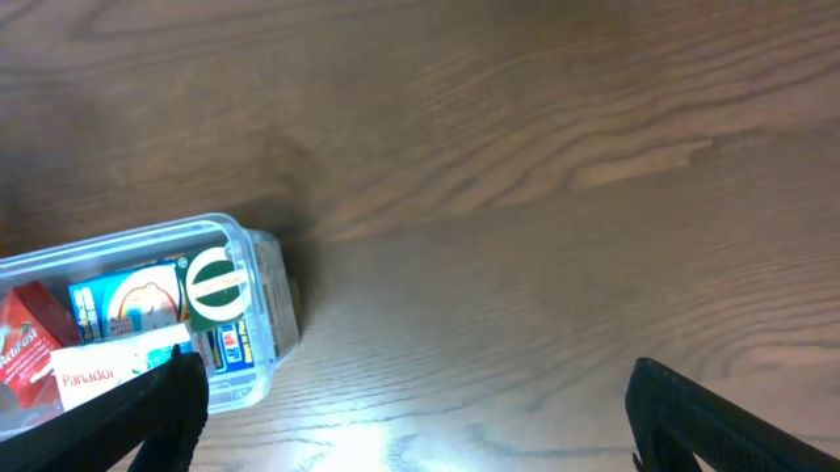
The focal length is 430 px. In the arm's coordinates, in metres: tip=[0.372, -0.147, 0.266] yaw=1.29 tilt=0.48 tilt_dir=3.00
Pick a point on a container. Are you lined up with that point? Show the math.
Container: at (234, 393)
Spot straight below the gripper: (439, 288)
Gap right in the image: about -0.155 m
Gap up in the image: about -0.079 m
Image right, in the arm's axes = (cos(yaw), sin(yaw)) = (cos(1.29), sin(1.29)) = (0.277, 0.961)
Image up, in the arm's axes = (-sin(yaw), cos(yaw)) = (-0.961, 0.277)
Move = gap right * image right + gap up * image up = -0.155 * (0.277, 0.961) + (-0.079) * (-0.961, 0.277) = (0.033, -0.171) m
New position = tip + move = (0.372, -0.147) + (0.033, -0.171) = (0.405, -0.318) m
Length of the move = sqrt(0.033^2 + (-0.171)^2) = 0.174 m
Lined up (within 0.02 m)? 0.174 >= 0.02, so no
